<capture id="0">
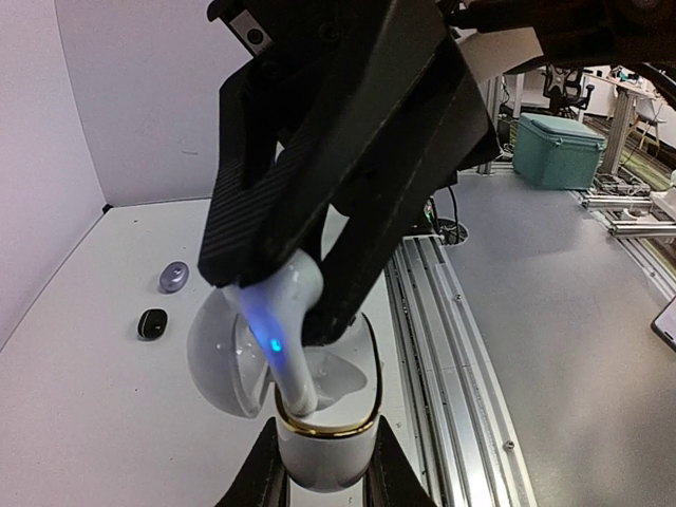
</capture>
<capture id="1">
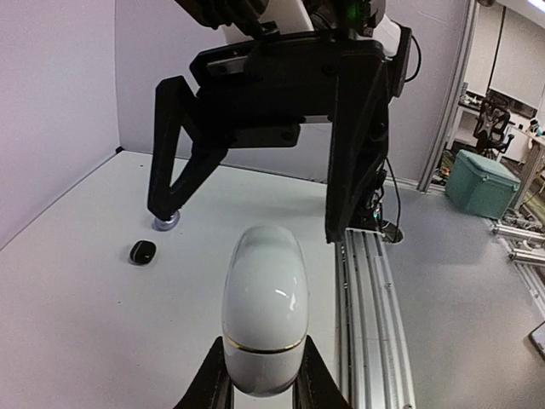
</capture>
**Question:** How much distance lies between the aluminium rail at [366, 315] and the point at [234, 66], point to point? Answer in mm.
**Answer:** Roughly 445 mm.

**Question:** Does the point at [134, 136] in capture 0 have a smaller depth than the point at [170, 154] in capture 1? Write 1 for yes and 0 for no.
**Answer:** 0

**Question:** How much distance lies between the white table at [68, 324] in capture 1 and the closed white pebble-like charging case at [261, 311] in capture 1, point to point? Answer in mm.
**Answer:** Roughly 472 mm.

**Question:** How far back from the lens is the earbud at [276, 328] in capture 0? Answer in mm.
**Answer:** Roughly 52 mm.

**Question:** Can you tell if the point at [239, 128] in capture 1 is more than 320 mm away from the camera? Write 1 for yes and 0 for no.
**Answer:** 0

